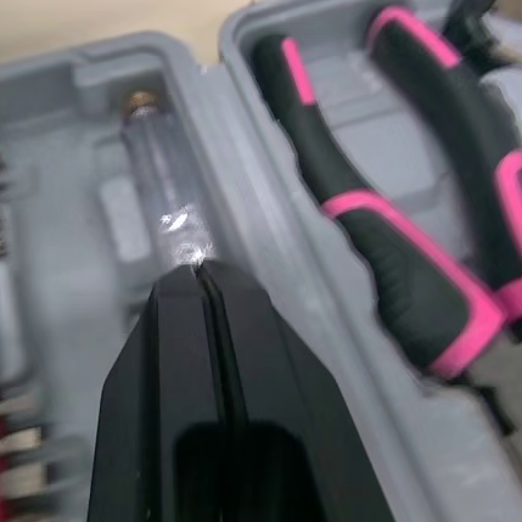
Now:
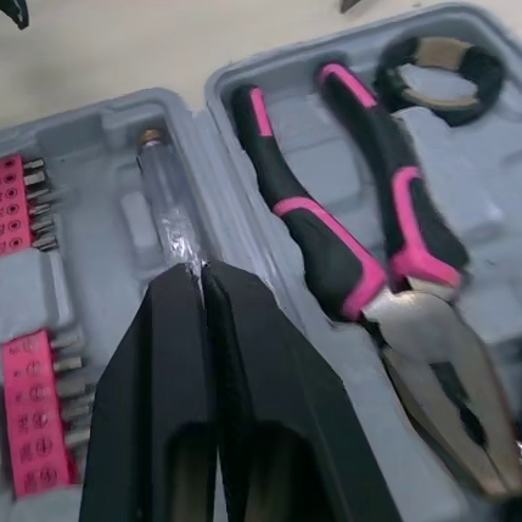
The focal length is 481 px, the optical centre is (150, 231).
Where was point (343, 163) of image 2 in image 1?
[412, 145]
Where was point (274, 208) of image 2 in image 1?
[325, 207]
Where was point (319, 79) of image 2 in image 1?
[372, 29]
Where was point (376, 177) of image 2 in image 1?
[456, 165]
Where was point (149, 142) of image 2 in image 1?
[139, 109]
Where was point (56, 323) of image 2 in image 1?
[0, 376]
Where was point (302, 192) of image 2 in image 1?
[364, 186]
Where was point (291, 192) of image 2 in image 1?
[348, 185]
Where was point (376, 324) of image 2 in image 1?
[492, 390]
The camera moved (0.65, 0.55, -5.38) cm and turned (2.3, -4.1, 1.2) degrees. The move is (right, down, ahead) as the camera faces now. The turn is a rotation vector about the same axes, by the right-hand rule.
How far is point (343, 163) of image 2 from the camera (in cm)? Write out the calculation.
Same point in image 1: (412, 145)
Lens distortion: small
With the camera's turn undone = (412, 145) rotated by (-2.3, 4.1, -1.2) degrees = (455, 156)
Shift in x = 455 - 343 = 112 px
Pixels from centre = 455 - 150 = 305 px
Depth = (focal length × move right - pixels from centre × move ahead) / shift = (481 × 0.65 - 305 × (-5.38)) / 112 = (312.65 - (-1640.9)) / 112 = 1953.55 / 112 = 17.4 cm
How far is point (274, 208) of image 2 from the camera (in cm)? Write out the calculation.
Same point in image 1: (325, 207)
Lens distortion: small
With the camera's turn undone = (325, 207) rotated by (-2.3, 4.1, -1.2) degrees = (364, 222)
Shift in x = 364 - 274 = 90 px
Pixels from centre = 364 - 150 = 214 px
Depth = (focal length × move right - pixels from centre × move ahead) / shift = (481 × 0.65 - 214 × (-5.38)) / 90 = (312.65 - (-1151.32)) / 90 = 1463.97 / 90 = 16.3 cm
